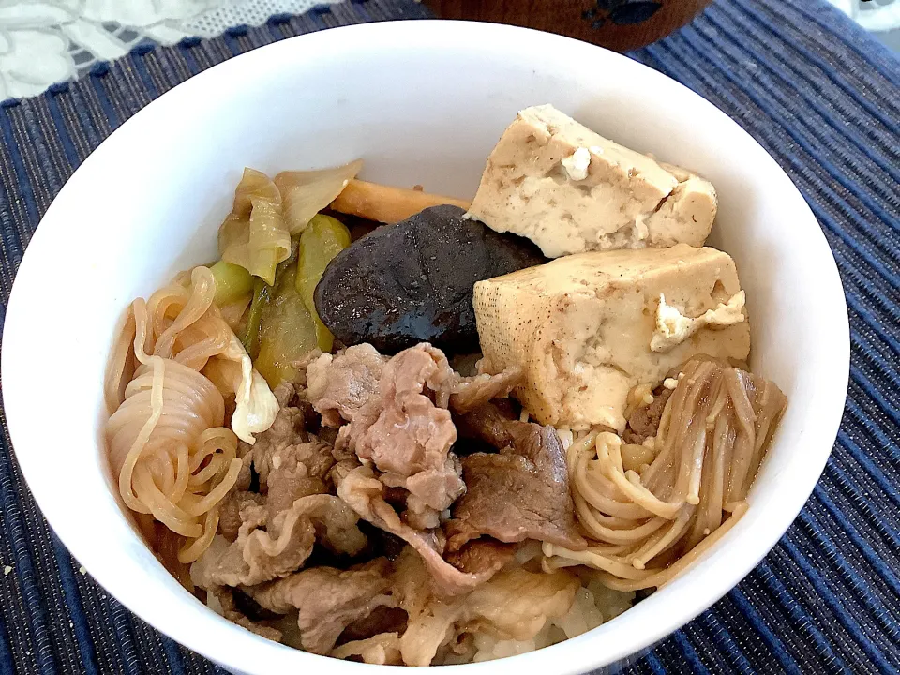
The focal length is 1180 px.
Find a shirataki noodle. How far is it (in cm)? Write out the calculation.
Position in the image: (172, 411)
Edge pixels: (167, 287), (184, 562)
Size in the image = sqrt((184 - 167)**2 + (562 - 287)**2) = 276 px
Actual size ~ 5.5 cm
Distance from the camera = focal length * actual size / size in the image = 1180 * 5.5 / 276 = 23.5 cm
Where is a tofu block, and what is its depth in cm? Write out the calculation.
Position in the image: (608, 326)
Edge pixels: (485, 354), (743, 296)
Size in the image = sqrt((743 - 485)**2 + (354 - 296)**2) = 264 px
Actual size ~ 5.2 cm
Distance from the camera = focal length * actual size / size in the image = 1180 * 5.2 / 264 = 23.2 cm
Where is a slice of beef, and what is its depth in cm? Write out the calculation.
Position in the image: (411, 431)
Edge pixels: (403, 351), (422, 527)
Size in the image = sqrt((422 - 403)**2 + (527 - 351)**2) = 177 px
Actual size ~ 3.1 cm
Distance from the camera = focal length * actual size / size in the image = 1180 * 3.1 / 177 = 20.7 cm
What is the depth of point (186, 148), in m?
0.25
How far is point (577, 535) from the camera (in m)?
0.22
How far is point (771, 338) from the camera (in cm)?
23.6
